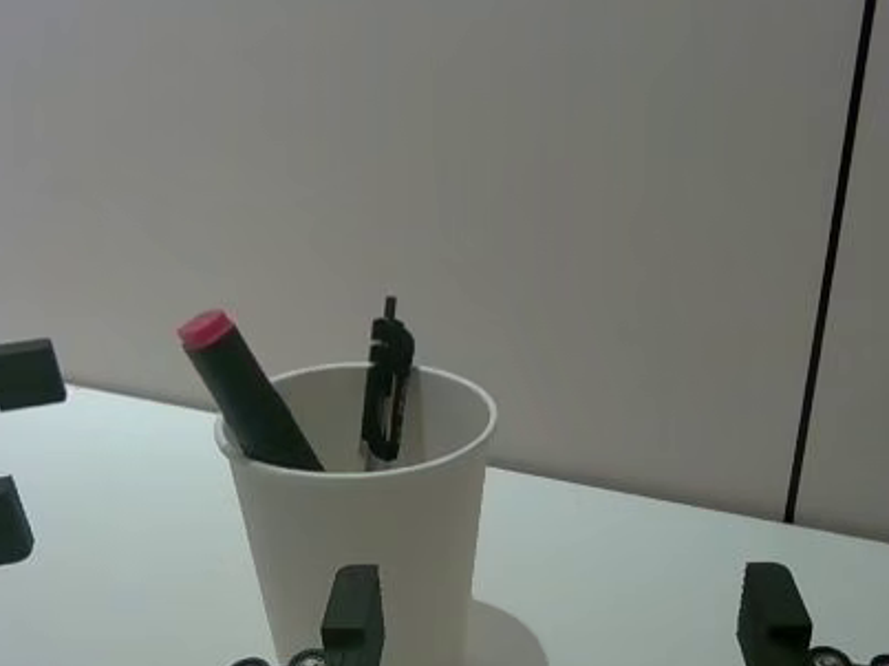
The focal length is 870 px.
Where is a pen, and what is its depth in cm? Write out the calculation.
Position in the image: (261, 422)
Edges: (224, 415), (270, 385)
Span in the image = sqrt((270 - 224)**2 + (415 - 385)**2) = 55 px
Actual span ~ 1.5 cm
Depth = focal length * actual span / span in the image = 870 * 1.5 / 55 = 23.7 cm
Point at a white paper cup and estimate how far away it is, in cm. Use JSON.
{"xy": [406, 517], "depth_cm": 24.8}
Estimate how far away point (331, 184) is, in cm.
46.1
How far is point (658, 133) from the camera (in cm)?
39.2
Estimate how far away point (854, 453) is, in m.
0.417
